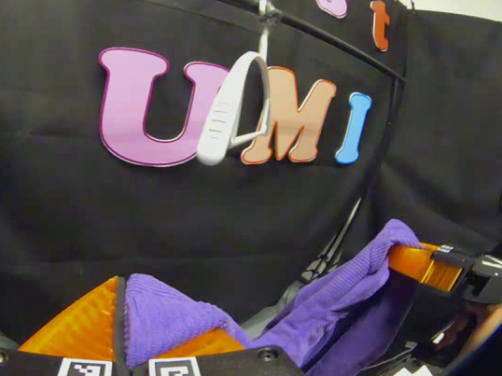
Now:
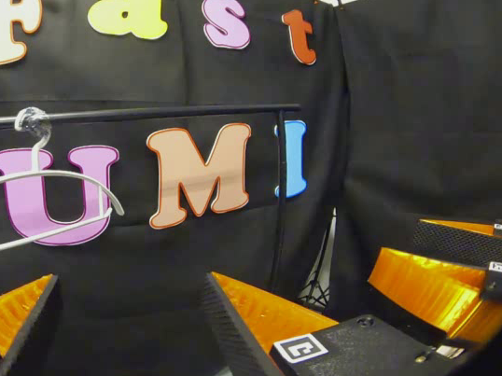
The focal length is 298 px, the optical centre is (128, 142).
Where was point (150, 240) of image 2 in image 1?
[230, 176]
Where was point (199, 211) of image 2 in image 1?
[280, 154]
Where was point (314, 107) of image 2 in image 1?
[378, 90]
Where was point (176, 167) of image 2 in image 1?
[277, 105]
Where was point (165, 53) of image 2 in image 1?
[284, 0]
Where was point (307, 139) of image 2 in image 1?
[369, 116]
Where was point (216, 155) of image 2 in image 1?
[307, 105]
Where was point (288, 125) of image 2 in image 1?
[356, 98]
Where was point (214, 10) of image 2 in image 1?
out of view
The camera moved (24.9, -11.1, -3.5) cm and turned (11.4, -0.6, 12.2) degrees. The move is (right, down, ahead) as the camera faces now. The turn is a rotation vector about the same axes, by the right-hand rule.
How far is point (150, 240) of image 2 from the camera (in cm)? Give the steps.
Same point in image 1: (230, 176)
Lens distortion: too large to triangulate
Depth by eye ≈ 73.1 cm
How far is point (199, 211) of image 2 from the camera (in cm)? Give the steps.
Same point in image 1: (280, 154)
Lens distortion: too large to triangulate
Depth by eye ≈ 75.7 cm
